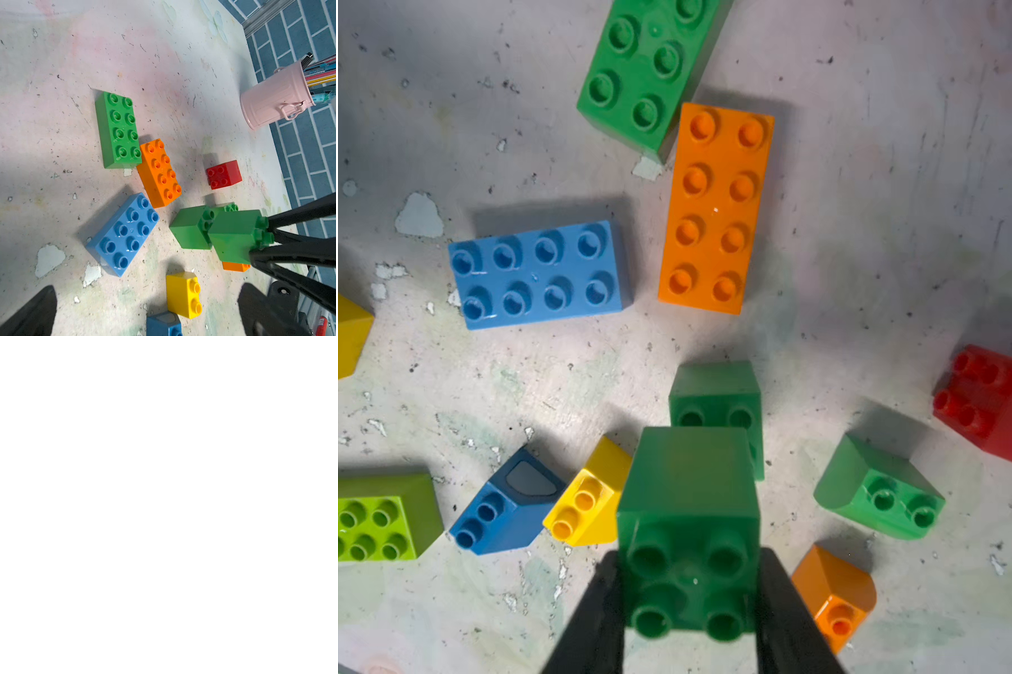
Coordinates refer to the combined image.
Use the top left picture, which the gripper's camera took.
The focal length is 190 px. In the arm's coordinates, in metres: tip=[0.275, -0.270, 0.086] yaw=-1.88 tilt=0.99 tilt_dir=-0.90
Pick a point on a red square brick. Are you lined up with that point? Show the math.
Red square brick: pixel (224, 174)
Where the gripper would land if lowered straight down: (86, 271)
Gap right in the picture: about 0.181 m
Gap up in the picture: about 0.107 m
Picture right, in the arm's axes = (cos(yaw), sin(yaw)) = (cos(-1.88), sin(-1.88)) = (-0.304, -0.953)
Picture up, in the arm's axes = (-sin(yaw), cos(yaw)) = (0.953, -0.304)
Move = gap right * picture right + gap up * picture up = 0.181 * (-0.304, -0.953) + 0.107 * (0.953, -0.304) = (0.047, -0.205) m
Target = tip + move = (0.275, -0.270) + (0.047, -0.205) = (0.322, -0.475) m
Length of the move = sqrt(0.047^2 + (-0.205)^2) = 0.210 m
Lined up (within 0.02 m)? 0.210 >= 0.02, so no
